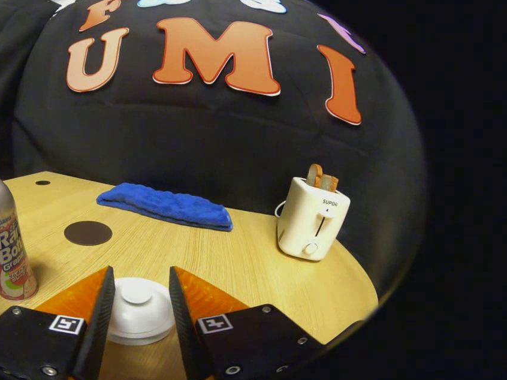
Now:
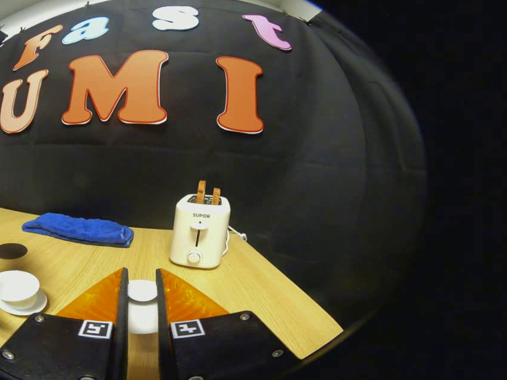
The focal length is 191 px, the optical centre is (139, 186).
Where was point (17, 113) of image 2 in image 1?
[90, 71]
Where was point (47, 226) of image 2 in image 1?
[133, 200]
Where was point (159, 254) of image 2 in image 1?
[266, 242]
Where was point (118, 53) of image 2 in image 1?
[213, 20]
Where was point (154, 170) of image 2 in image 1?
[263, 146]
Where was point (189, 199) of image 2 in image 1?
[305, 183]
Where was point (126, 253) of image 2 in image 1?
[231, 238]
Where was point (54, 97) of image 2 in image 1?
[138, 57]
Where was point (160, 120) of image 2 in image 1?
[274, 92]
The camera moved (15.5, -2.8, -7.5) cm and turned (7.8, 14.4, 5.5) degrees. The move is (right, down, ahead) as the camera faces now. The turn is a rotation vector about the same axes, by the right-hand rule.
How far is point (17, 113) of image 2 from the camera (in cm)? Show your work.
Same point in image 1: (90, 71)
Lens distortion: too large to triangulate
Depth ≈ 64.4 cm
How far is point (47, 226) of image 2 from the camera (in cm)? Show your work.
Same point in image 1: (133, 200)
Lens distortion: too large to triangulate
Depth ≈ 53.1 cm
